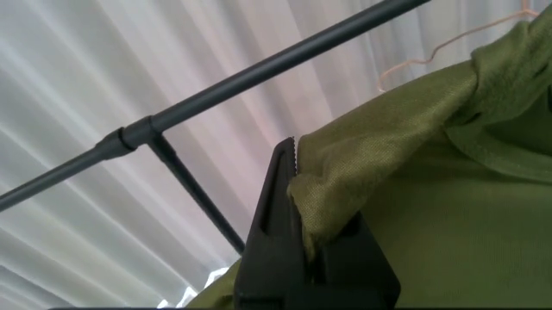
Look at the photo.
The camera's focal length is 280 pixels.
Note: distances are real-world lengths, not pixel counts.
[request] What's the length of the vector from pixel (150, 286) to pixel (235, 112)?
[reply] 1021 mm.
[request] Can you tell if pixel (161, 260) is more than 700 mm away from the camera?
[reply] Yes.
[request] Is pixel (235, 112) or pixel (150, 286) the nearer one?
[reply] Pixel (235, 112).
[request] What is the range offset of pixel (117, 208) behind pixel (125, 142)?
[reply] 782 mm.
[request] Depth estimate for pixel (97, 264), please.
[reply] 1276 mm.
[request] In the actual world, pixel (97, 264) is how far from pixel (224, 156)?
[reply] 799 mm.
